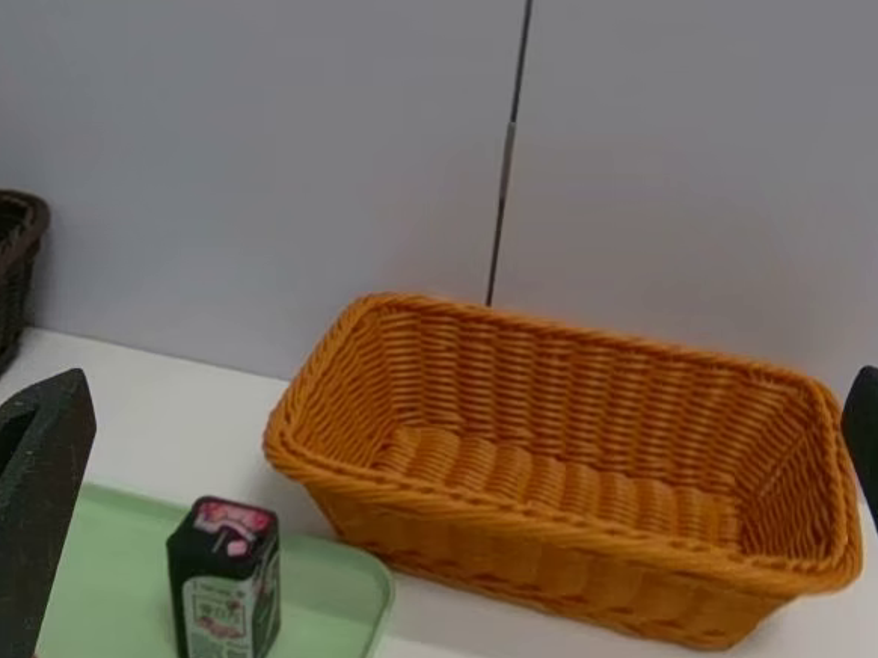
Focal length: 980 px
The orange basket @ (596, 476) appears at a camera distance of 61 cm.
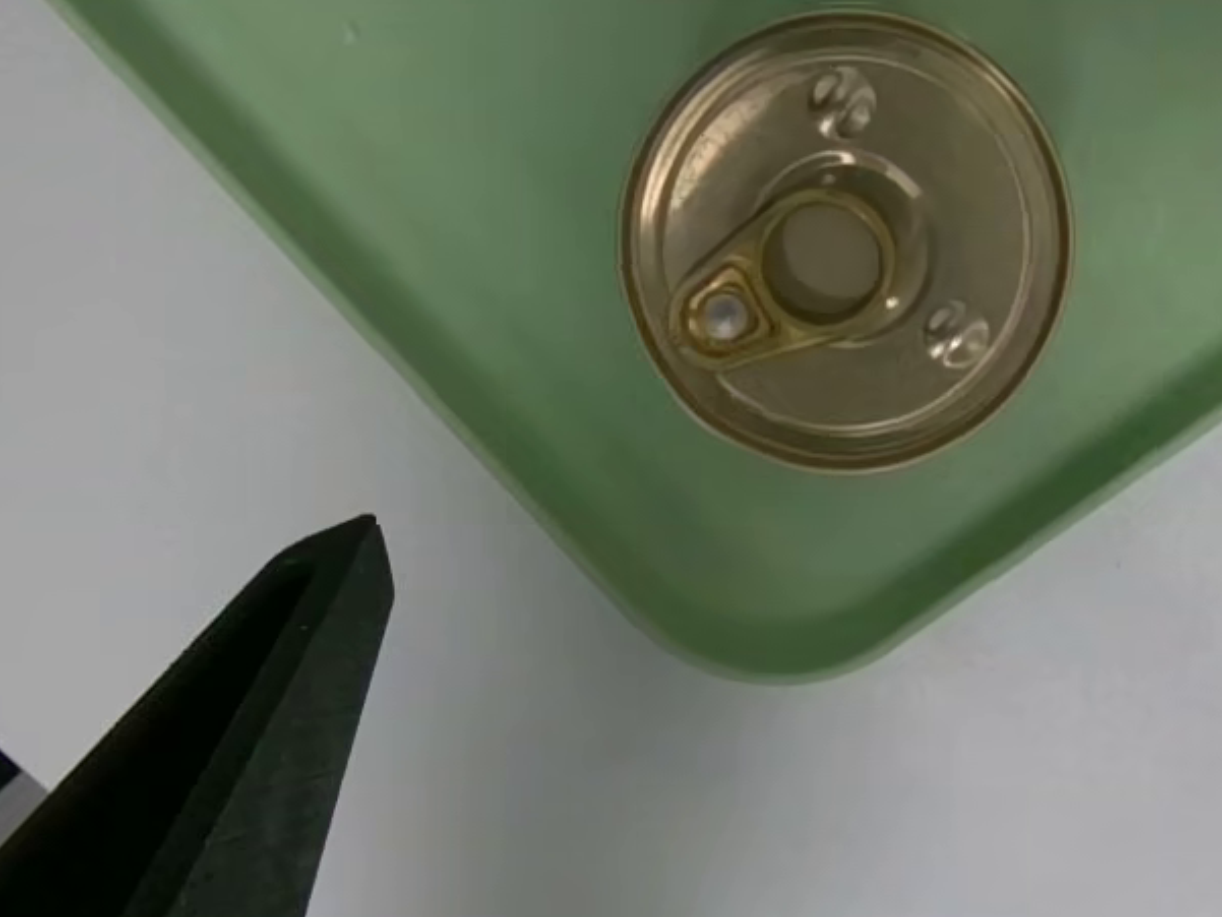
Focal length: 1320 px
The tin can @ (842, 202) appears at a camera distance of 19 cm.
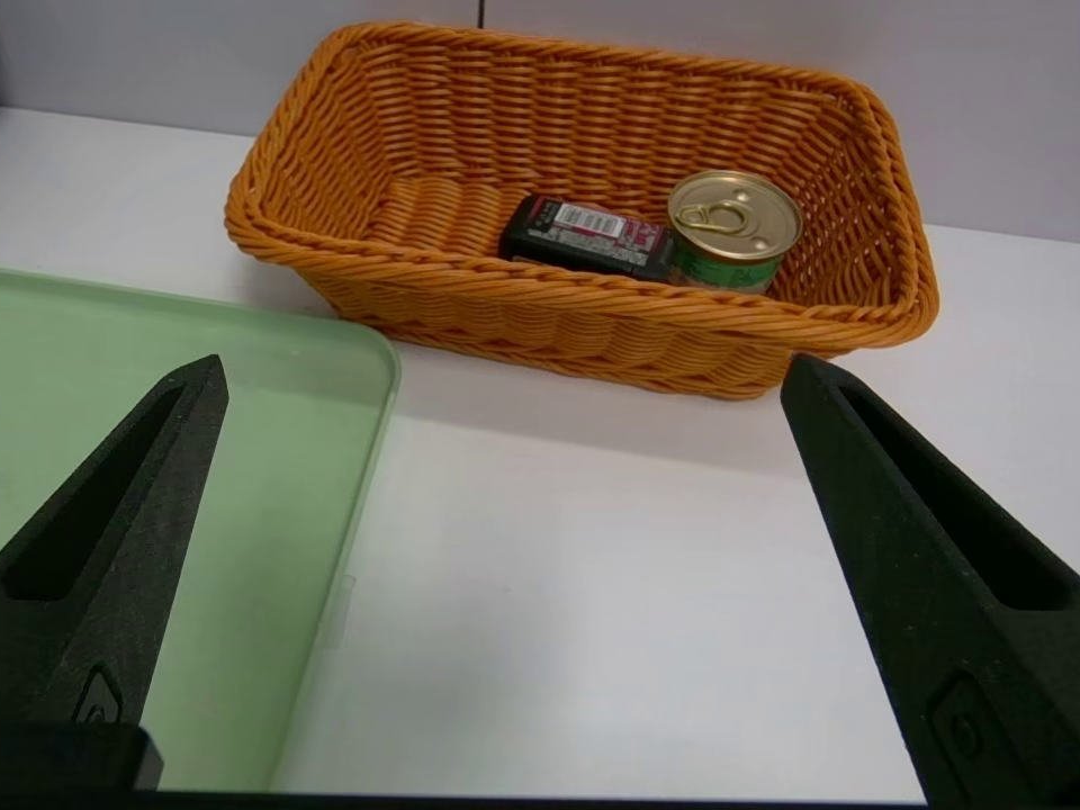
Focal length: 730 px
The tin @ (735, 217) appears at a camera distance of 37 cm.
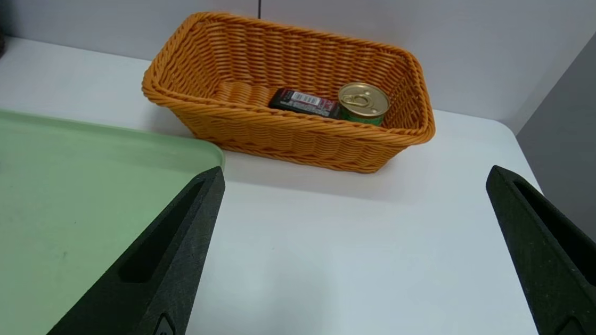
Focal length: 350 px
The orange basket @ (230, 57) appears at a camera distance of 46 cm.
